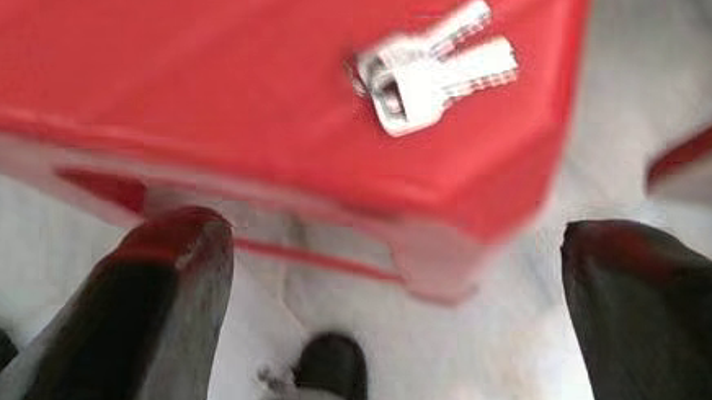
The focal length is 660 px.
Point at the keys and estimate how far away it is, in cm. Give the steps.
Location: (433, 72)
Edge pixels: (373, 101), (502, 37)
Size in pixels = √((502 − 373)² + (101 − 37)²) = 144 px
Real size ≈ 5.3 cm
Depth = focal length × real size ÷ size in pixels = 660 × 5.3 ÷ 144 = 24.3 cm
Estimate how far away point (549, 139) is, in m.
0.246
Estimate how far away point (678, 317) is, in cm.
6.8
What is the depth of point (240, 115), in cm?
24.0
